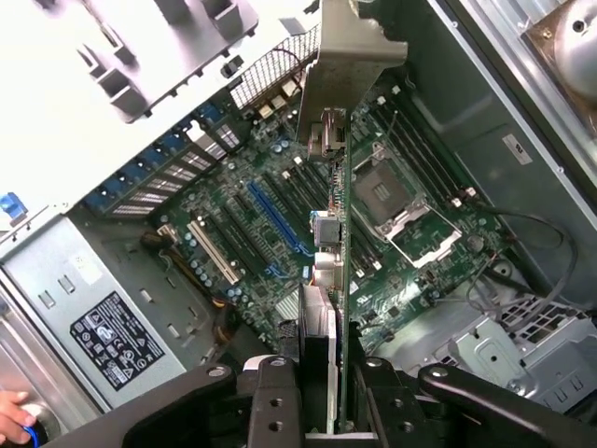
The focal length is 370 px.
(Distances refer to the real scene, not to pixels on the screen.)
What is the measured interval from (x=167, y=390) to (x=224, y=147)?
13.17 inches

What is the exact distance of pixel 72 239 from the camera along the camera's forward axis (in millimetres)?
286

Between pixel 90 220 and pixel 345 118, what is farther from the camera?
pixel 90 220

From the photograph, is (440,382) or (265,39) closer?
(440,382)

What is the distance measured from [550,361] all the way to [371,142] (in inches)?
11.38

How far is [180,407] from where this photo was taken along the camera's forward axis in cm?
8.7

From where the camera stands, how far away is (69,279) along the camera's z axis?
286 millimetres

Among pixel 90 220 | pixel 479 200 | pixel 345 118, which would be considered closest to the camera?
pixel 345 118

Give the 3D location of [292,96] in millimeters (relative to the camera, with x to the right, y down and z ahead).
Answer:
(-6, -144, 399)

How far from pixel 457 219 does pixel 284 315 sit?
0.756 ft

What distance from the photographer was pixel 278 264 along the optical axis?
43.0 centimetres

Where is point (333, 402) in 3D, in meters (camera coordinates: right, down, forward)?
(0.011, 0.056, 0.117)

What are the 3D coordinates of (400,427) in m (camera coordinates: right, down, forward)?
(0.022, 0.043, 0.079)

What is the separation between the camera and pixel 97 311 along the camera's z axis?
0.287 metres

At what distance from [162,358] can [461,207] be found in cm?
35.1

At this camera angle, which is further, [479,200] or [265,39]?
[479,200]

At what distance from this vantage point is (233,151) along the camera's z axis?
42.6cm

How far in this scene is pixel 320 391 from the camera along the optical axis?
0.117 meters

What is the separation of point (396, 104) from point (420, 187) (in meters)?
0.099

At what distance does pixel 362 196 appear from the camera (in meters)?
0.426

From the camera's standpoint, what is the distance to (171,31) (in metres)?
0.439

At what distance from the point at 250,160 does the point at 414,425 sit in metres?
0.378

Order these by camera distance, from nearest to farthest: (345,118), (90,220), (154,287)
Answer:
(345,118), (90,220), (154,287)
